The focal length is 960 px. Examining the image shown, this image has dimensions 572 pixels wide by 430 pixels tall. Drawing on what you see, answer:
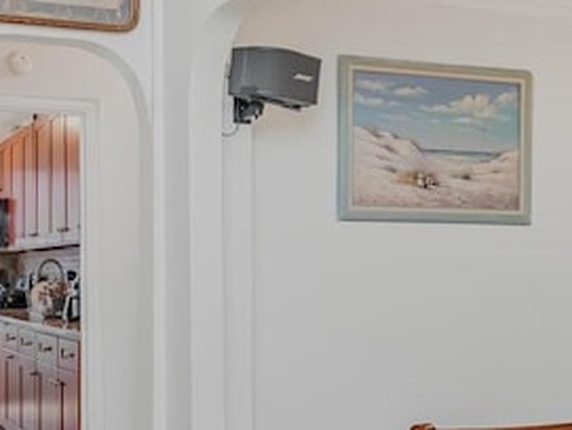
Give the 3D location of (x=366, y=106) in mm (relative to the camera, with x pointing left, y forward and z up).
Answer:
(-339, 4295, 471)

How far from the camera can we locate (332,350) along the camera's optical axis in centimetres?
418

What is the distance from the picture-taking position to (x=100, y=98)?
480 cm

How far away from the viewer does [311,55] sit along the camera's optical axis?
13.7ft

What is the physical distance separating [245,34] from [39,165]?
2.71 m

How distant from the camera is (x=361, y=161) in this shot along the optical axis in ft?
14.0

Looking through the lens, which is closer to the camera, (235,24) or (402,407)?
(235,24)

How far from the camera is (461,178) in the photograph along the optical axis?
176 inches

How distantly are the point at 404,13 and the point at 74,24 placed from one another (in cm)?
153

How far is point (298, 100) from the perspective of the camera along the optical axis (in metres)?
3.78

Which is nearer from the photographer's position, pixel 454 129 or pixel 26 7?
pixel 26 7

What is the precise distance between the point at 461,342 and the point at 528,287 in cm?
44

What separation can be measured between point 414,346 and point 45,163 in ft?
9.64

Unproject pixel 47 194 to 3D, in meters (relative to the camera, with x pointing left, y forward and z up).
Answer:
(1.54, 6.07, 0.13)

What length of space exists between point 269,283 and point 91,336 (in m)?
1.14

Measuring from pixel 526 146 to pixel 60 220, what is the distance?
2.75 meters

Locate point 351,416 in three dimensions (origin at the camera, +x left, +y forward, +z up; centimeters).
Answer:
(-28, 420, -88)

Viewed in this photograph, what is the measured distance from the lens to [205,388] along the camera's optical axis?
3.60m

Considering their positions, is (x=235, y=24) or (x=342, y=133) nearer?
(x=235, y=24)

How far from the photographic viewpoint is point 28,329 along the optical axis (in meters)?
5.81

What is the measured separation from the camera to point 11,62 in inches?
180
